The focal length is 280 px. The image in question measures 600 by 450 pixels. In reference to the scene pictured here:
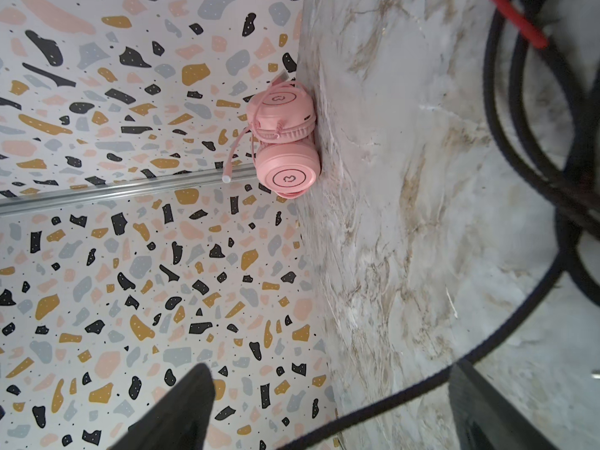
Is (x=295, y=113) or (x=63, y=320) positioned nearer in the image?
(x=295, y=113)

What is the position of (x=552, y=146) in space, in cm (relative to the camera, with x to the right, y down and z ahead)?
(9.3, -2.7, 9.3)

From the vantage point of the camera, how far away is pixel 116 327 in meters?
0.805

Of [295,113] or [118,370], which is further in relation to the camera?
[118,370]

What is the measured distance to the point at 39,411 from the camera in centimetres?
76.0

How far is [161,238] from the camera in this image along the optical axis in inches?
33.65

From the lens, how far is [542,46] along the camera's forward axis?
86mm

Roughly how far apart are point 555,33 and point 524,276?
0.289ft

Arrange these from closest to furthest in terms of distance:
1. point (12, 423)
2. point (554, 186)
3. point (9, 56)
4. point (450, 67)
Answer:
1. point (554, 186)
2. point (450, 67)
3. point (9, 56)
4. point (12, 423)

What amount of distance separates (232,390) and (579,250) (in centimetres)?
84.0

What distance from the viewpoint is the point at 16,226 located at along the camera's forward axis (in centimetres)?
83.2

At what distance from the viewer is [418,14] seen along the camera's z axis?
15.5cm

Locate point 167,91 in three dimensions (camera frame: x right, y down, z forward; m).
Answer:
(-0.250, -0.241, 0.569)

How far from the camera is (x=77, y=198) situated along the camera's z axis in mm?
838

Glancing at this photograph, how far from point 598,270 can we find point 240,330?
32.06 inches

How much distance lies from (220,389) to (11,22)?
769 millimetres

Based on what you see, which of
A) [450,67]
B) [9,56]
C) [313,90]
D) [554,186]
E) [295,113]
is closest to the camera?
[554,186]

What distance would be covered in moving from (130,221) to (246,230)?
31.7 centimetres

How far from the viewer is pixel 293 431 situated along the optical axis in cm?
76.3

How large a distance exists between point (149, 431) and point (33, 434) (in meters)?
0.979

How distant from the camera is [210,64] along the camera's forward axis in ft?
1.719

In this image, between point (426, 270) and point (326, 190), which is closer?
point (426, 270)

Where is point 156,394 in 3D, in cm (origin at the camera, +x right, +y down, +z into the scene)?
(-35.4, 39.9, 77.5)
